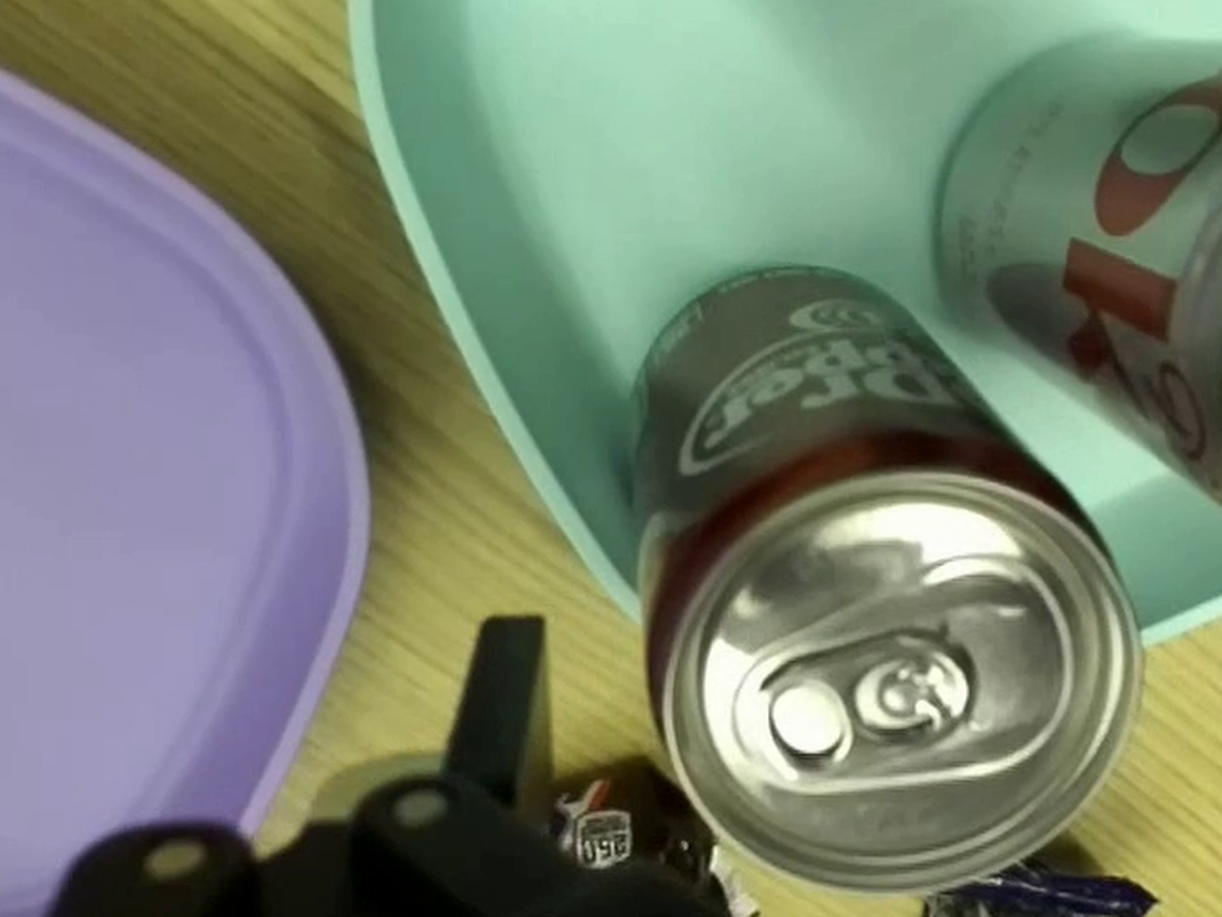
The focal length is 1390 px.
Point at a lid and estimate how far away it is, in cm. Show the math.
Location: (898, 709)
Edges: (684, 608), (1116, 752)
Size in the image = √((1116 - 684)² + (752 - 608)²) = 455 px
Physical size ≈ 5.1 cm
Depth = focal length · physical size / size in the image = 1390 · 5.1 / 455 = 15.6 cm
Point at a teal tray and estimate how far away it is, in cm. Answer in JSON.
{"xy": [678, 73], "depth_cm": 23.2}
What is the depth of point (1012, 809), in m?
0.157
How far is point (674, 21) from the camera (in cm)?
22.9
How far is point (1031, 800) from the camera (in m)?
0.158
